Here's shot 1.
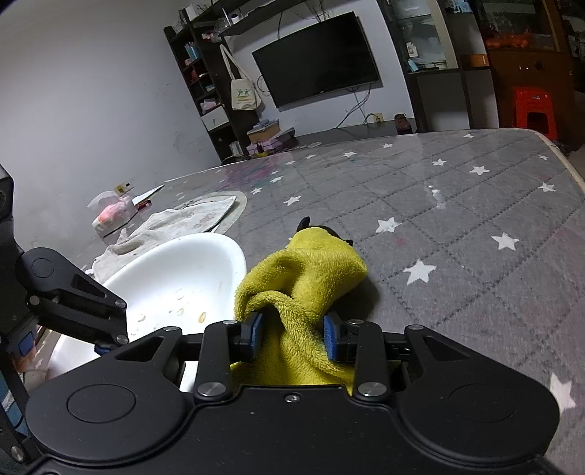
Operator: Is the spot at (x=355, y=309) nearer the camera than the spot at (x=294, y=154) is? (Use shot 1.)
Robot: yes
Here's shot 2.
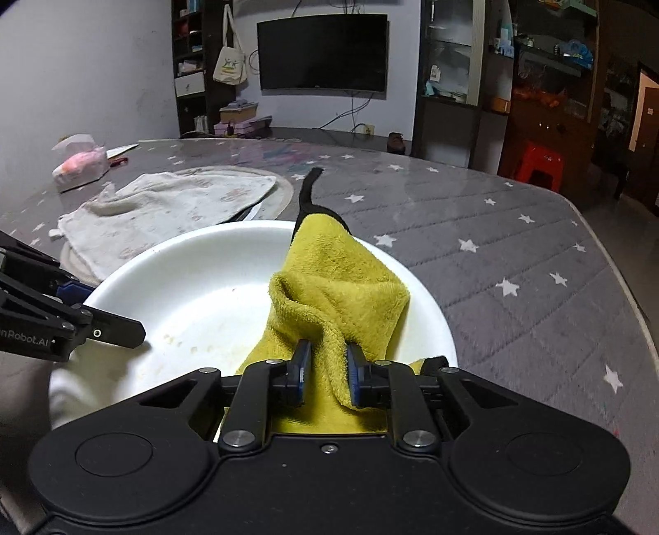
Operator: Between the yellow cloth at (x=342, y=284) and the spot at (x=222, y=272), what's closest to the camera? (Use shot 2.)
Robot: the yellow cloth at (x=342, y=284)
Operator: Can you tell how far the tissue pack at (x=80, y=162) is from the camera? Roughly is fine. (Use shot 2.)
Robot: 459 mm
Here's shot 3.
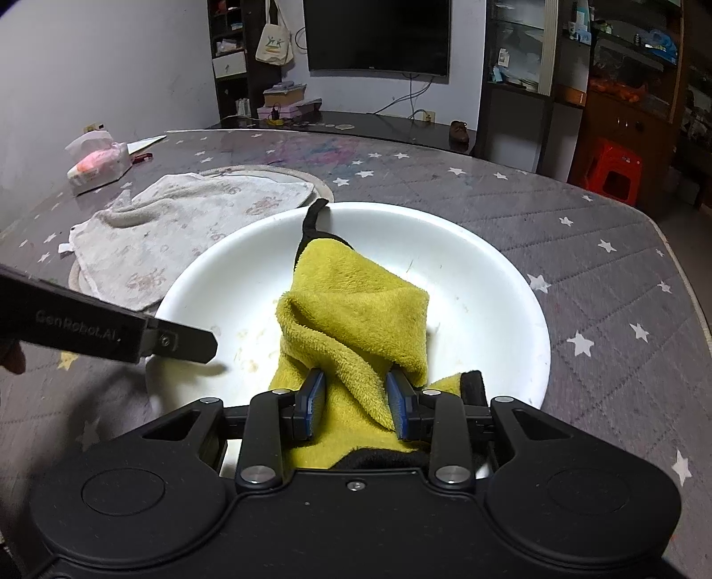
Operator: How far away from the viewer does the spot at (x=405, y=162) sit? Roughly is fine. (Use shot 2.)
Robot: 511 mm
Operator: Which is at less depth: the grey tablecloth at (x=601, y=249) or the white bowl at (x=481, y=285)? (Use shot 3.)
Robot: the white bowl
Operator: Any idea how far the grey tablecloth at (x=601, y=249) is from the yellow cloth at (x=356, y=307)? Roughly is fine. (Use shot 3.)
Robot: 315 mm
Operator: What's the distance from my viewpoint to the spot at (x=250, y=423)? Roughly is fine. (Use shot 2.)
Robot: 61 mm
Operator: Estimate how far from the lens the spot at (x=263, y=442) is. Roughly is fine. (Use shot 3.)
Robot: 67 mm
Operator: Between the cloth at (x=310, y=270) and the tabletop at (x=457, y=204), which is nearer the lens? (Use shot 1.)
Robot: the cloth
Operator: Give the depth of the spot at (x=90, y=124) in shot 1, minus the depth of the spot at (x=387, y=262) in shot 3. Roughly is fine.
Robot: 1414 mm
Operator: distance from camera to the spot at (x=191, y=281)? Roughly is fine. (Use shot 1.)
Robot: 266 mm
